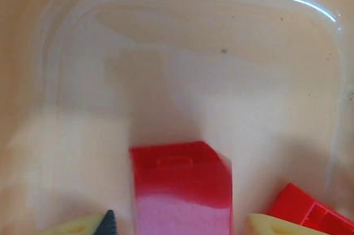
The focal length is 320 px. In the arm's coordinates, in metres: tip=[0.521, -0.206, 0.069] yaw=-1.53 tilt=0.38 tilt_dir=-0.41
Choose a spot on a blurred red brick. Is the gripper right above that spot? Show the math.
Blurred red brick: pixel (182, 210)
Spot straight below the gripper: (174, 221)
Error right in the image ≈ 0.003 m
Error up in the image ≈ 0.004 m
Image right, in the arm's axes = (cos(yaw), sin(yaw)) = (cos(-1.53), sin(-1.53)) = (0.041, -0.999)
Image up, in the arm's axes = (-sin(yaw), cos(yaw)) = (0.999, 0.041)
Move = error right × image right + error up × image up = 0.003 × (0.041, -0.999) + 0.004 × (0.999, 0.041) = (0.004, -0.003) m
New position = tip + move = (0.521, -0.206) + (0.004, -0.003) = (0.525, -0.209) m
Distance to move = √(0.004² + (-0.003)²) = 0.005 m
Lined up (within 0.02 m)? 0.005 < 0.02, so yes
